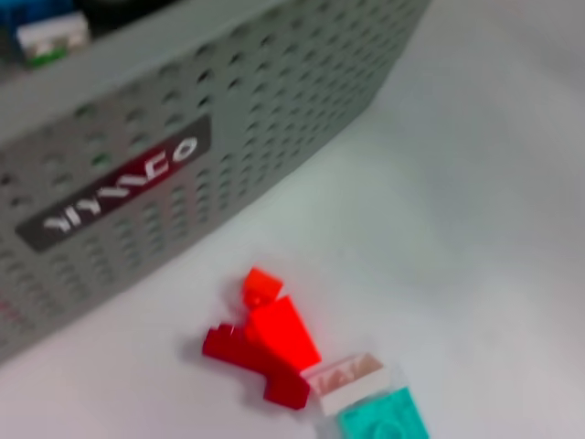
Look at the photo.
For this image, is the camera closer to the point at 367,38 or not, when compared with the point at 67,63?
No
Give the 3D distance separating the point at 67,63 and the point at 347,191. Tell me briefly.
Roughly 192 mm.
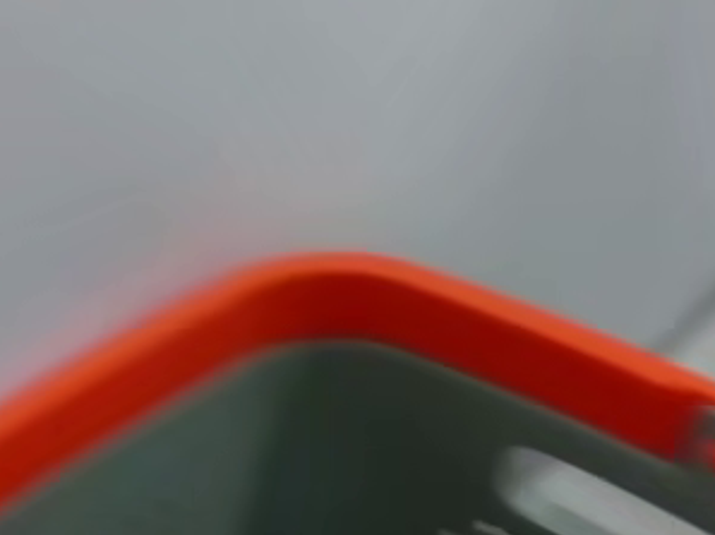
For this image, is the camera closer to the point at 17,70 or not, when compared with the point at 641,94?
Yes
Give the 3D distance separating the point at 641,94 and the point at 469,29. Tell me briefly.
Roughly 121 mm.
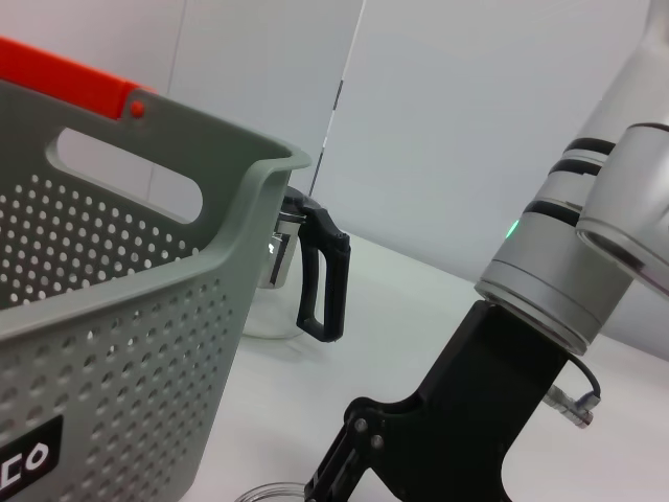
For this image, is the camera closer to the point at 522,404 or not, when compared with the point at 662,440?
Yes
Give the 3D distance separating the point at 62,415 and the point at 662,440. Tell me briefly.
Roughly 565 mm.
